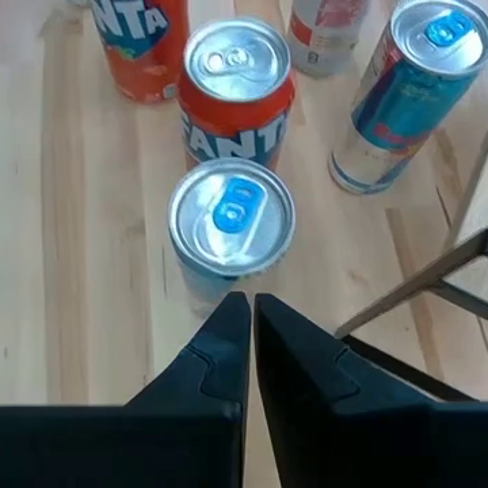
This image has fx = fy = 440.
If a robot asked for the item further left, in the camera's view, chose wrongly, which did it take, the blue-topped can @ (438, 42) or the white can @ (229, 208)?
the blue-topped can
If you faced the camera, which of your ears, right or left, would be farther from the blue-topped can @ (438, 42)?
right
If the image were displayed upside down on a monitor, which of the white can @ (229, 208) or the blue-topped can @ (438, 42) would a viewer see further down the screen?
the blue-topped can
